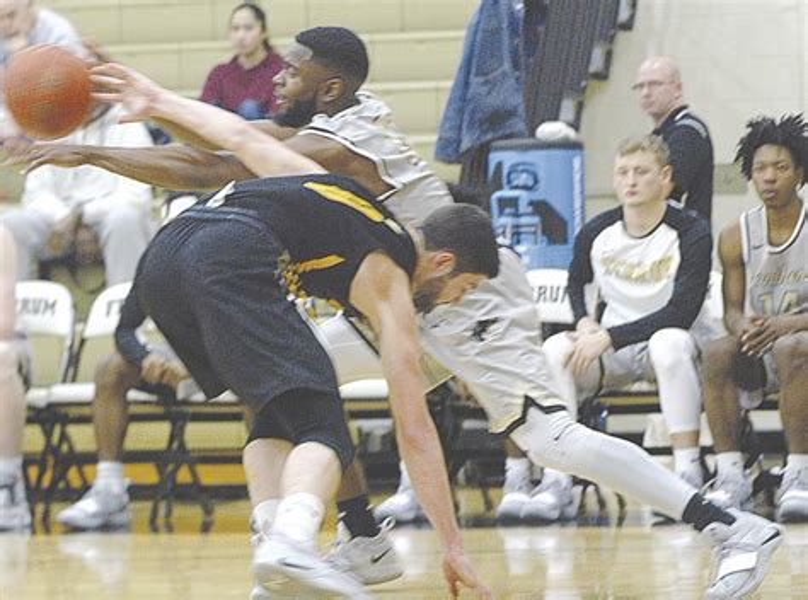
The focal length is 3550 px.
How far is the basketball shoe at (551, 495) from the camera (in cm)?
1276.1
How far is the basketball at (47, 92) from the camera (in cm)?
822.7
